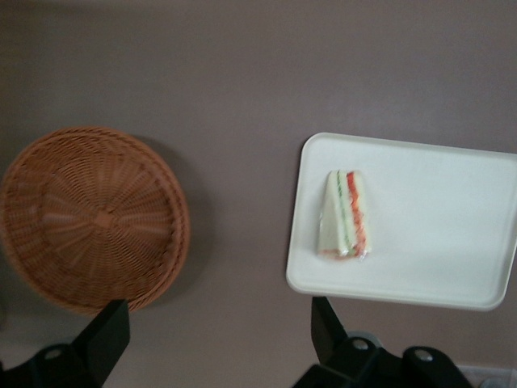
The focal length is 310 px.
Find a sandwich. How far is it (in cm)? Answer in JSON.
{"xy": [345, 215], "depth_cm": 49.4}
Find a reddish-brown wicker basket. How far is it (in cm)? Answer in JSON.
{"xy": [90, 213], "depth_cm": 50.6}
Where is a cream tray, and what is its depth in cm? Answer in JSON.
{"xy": [436, 234], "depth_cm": 52.4}
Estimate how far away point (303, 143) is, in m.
0.504
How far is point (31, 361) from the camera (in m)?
0.096
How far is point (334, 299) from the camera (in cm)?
54.3
